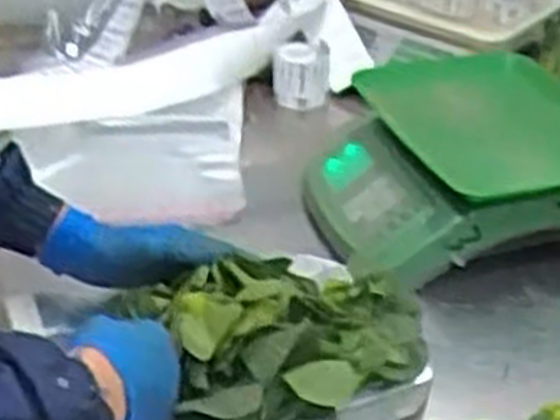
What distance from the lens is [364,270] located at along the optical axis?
97.9cm

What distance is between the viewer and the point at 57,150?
4.073 ft

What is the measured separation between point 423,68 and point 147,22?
0.425 metres

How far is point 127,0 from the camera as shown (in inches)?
57.76

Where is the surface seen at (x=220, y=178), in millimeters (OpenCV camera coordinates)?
(-59, -32, 1183)

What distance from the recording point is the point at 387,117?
3.735ft

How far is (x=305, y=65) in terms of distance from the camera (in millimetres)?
1303

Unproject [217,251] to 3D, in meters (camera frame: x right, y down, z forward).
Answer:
(-0.050, 0.035, 0.935)

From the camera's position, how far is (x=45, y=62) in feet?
4.714

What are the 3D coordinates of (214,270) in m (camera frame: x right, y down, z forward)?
(-0.052, 0.050, 0.926)

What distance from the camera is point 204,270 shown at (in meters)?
0.924

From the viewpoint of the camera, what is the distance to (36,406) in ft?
2.151

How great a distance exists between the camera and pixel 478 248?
1028 millimetres
